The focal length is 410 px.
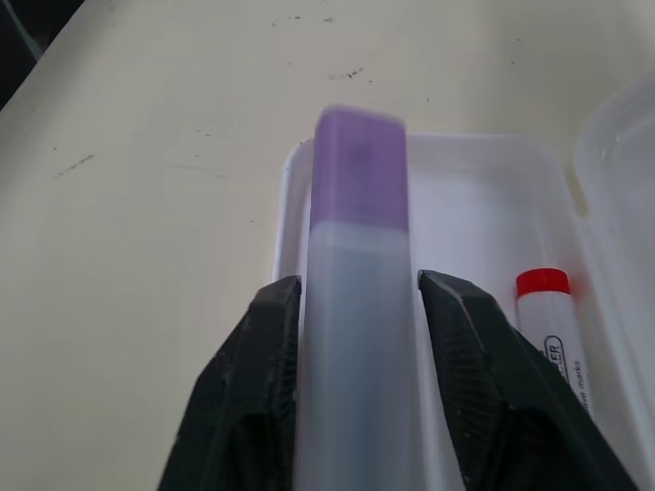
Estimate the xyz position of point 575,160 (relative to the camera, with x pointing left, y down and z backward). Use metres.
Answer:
(-0.088, -0.030, -0.140)

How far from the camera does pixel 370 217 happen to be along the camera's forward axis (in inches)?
4.01

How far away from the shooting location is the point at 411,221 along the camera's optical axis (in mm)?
130

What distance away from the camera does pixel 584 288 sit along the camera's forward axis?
0.391 ft

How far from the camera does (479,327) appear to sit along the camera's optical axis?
69mm

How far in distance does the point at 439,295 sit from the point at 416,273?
0.129 feet

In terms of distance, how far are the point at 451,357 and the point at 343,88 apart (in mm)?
120

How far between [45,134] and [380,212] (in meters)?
0.130

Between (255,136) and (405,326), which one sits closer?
(405,326)

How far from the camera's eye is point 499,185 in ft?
0.448

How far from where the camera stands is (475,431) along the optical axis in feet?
0.214

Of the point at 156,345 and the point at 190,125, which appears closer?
the point at 156,345

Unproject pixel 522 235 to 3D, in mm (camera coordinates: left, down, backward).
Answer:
(-63, -3, -128)

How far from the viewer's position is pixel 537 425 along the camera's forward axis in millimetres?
57

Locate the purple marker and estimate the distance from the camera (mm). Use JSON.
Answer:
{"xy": [358, 308], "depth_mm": 91}

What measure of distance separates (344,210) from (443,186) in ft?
0.165

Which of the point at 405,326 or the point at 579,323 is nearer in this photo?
the point at 405,326

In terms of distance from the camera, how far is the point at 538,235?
0.419 ft
